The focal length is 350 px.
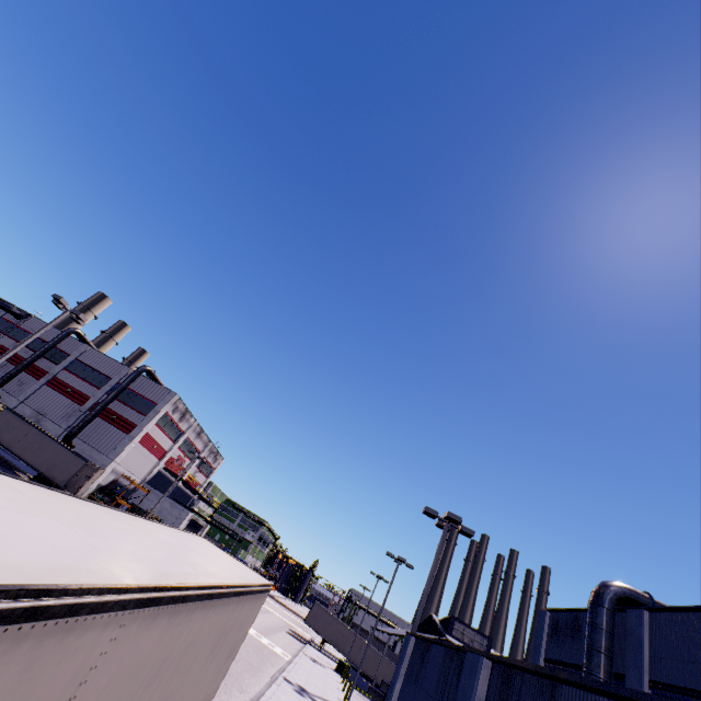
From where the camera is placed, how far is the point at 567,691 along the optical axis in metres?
4.56

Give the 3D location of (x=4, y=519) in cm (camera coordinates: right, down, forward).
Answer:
(-318, 156, 323)

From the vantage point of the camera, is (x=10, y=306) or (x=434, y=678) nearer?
(x=434, y=678)

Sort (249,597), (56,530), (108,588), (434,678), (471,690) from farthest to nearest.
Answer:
(434,678) → (249,597) → (471,690) → (56,530) → (108,588)

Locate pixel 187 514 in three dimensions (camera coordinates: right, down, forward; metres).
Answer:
(-20.61, 20.75, 44.41)

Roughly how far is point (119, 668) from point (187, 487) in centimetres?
6177

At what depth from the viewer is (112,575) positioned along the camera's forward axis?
3.47m

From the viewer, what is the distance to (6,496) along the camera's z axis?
3.83 metres

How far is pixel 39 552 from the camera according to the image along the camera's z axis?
300 centimetres

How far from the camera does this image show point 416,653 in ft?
40.1

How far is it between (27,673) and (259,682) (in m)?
22.5

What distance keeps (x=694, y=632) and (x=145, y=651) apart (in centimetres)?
1712

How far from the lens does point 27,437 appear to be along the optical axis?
1328 inches

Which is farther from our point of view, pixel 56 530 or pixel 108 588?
pixel 56 530

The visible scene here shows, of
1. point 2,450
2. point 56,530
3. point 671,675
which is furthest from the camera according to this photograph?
point 2,450

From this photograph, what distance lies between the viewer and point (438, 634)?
43.0 m

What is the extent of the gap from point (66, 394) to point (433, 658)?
52422 millimetres

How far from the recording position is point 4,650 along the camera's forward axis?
235cm

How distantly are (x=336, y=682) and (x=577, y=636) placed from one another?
77.6ft

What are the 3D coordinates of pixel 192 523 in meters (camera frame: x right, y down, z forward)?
(-21.35, 23.27, 47.28)

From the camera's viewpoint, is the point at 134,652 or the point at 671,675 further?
the point at 671,675

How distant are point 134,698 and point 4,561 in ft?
11.8

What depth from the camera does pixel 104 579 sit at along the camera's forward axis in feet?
10.7
